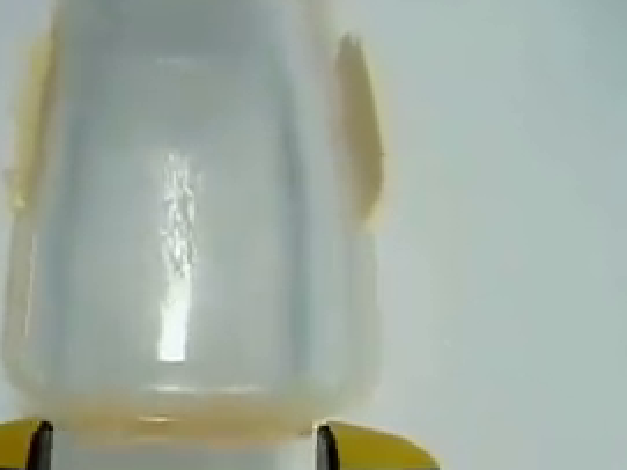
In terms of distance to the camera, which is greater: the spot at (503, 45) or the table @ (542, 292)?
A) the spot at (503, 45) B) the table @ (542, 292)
A
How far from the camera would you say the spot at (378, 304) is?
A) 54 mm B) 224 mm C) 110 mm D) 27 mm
B
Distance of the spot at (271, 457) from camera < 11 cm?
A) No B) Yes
A
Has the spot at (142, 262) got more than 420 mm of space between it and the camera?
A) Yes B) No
B
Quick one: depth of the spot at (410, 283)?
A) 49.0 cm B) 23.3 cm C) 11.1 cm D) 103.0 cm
B
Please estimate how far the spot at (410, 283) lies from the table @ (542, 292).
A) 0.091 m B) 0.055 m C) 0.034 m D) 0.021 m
A
